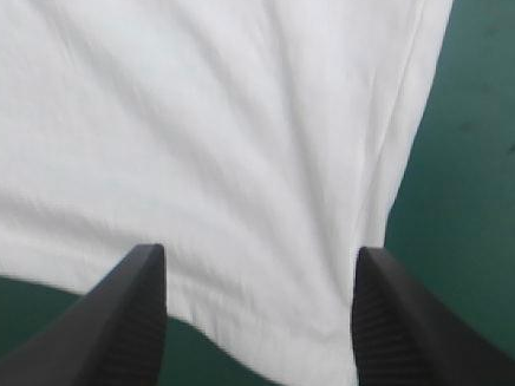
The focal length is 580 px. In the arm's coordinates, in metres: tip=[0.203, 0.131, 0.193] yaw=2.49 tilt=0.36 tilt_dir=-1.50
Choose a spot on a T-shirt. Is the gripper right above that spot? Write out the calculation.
T-shirt: at (173, 56)
Where the gripper would land: (323, 192)
Offset right in the picture ≈ -0.061 m
Offset up in the picture ≈ 0.053 m
Picture right, in the arm's axes = (cos(yaw), sin(yaw)) = (cos(2.49), sin(2.49)) = (-0.795, 0.606)
Picture up, in the arm's axes = (-sin(yaw), cos(yaw)) = (-0.606, -0.795)
Move = offset right × picture right + offset up × picture up = -0.061 × (-0.795, 0.606) + 0.053 × (-0.606, -0.795) = (0.016, -0.079) m
Goal = tip + move = (0.203, 0.131) + (0.016, -0.079) = (0.219, 0.052) m
Distance to move = √(0.016² + (-0.079)²) = 0.081 m
Lined up (within 0.02 m)? 0.081 ≥ 0.02, so no
